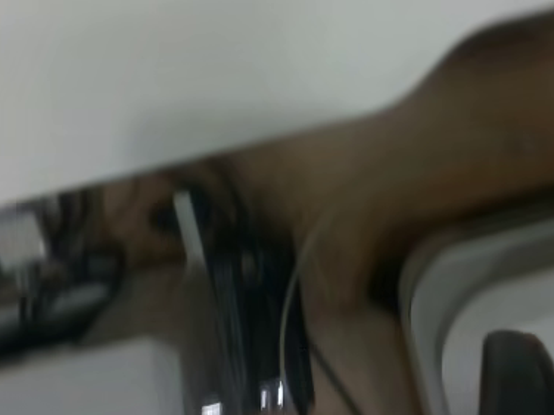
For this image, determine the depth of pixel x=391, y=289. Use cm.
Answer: 144.0
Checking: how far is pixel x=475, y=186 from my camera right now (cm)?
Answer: 140.5
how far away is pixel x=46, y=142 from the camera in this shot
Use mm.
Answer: 396
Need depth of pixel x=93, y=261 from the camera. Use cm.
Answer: 140.4
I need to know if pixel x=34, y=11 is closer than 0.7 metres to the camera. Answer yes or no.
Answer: Yes.
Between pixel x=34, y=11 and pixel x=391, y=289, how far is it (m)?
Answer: 1.113
